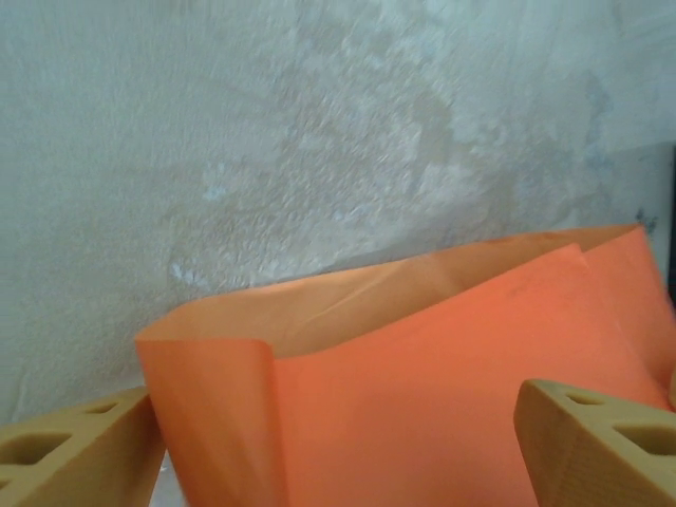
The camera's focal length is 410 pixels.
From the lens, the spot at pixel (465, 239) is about 17.6 centimetres away.
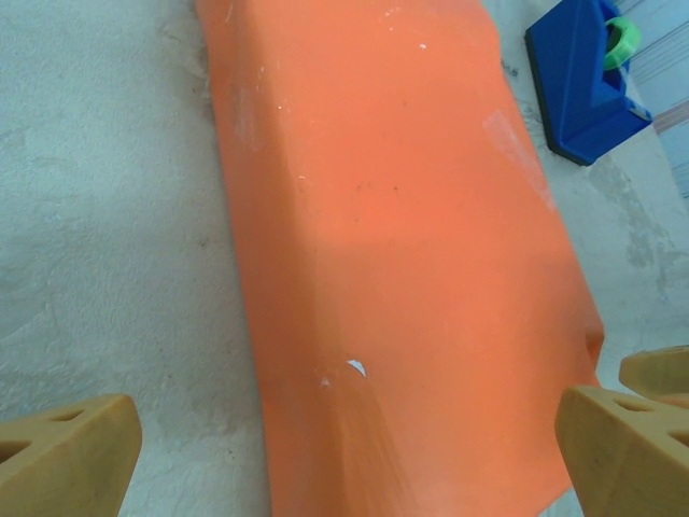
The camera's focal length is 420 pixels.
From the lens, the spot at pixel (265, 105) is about 15.3 centimetres away.
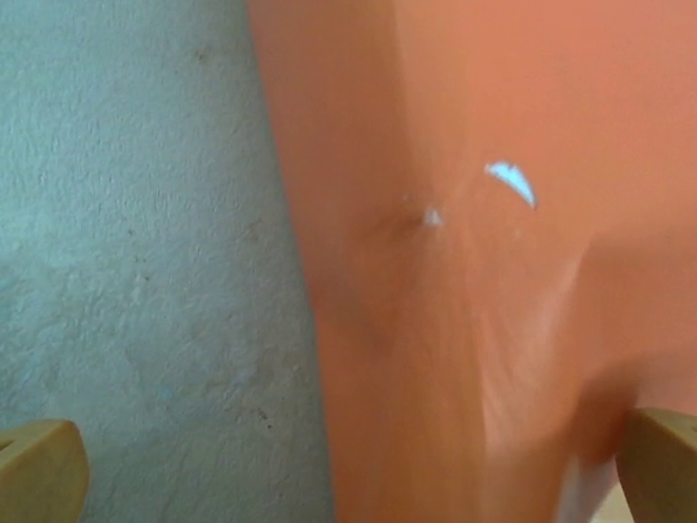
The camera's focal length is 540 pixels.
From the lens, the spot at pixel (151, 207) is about 11.9 centimetres away.
